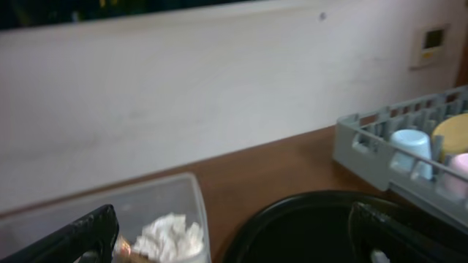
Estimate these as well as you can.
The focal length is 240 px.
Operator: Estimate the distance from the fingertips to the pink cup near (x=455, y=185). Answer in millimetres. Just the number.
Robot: 408
